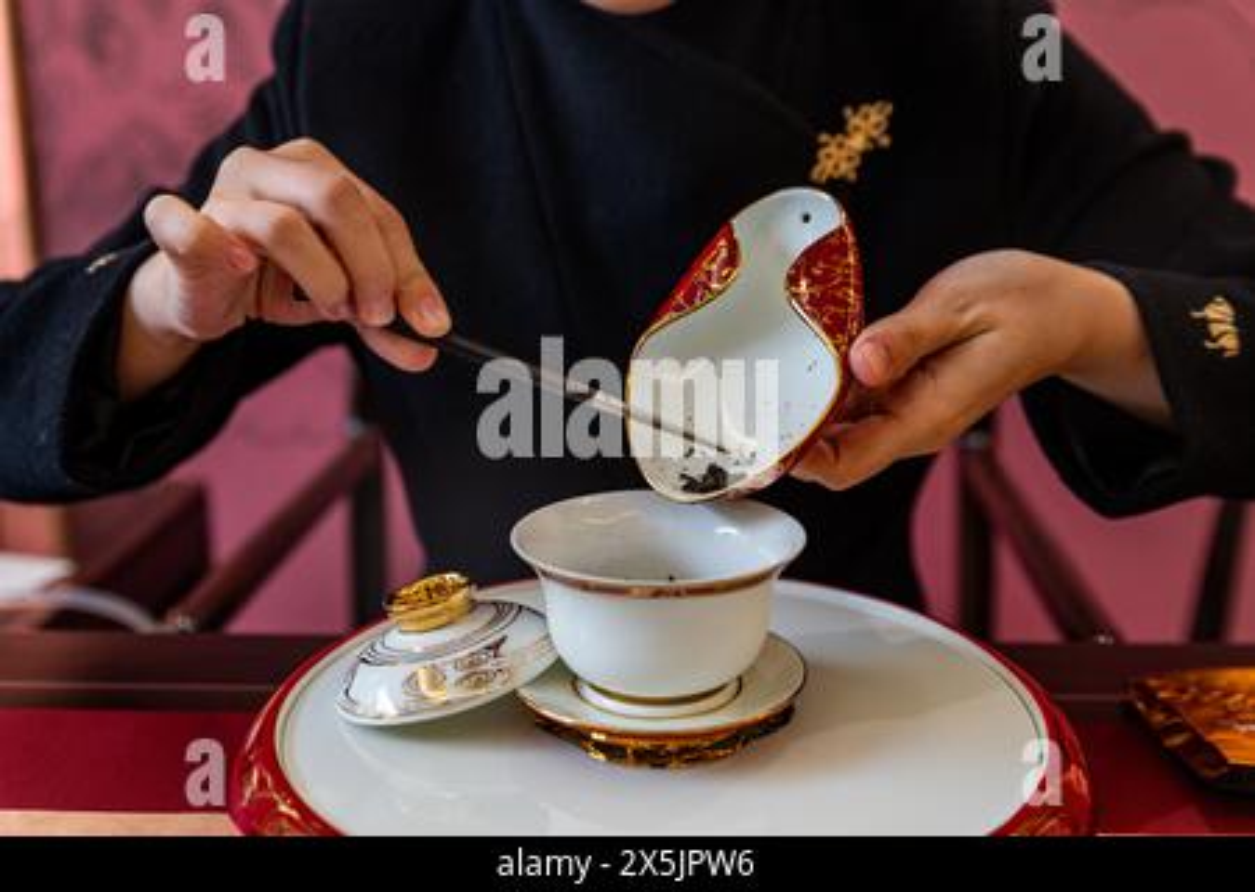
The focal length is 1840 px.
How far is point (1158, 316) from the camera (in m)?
0.81
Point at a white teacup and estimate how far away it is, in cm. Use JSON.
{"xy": [659, 589], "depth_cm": 62.7}
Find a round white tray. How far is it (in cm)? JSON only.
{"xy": [810, 776], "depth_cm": 64.6}
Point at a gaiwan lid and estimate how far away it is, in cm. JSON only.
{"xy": [444, 656], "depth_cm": 67.4}
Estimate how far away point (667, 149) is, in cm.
89.7
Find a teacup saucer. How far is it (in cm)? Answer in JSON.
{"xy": [670, 728], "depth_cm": 64.8}
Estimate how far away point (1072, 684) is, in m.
0.79
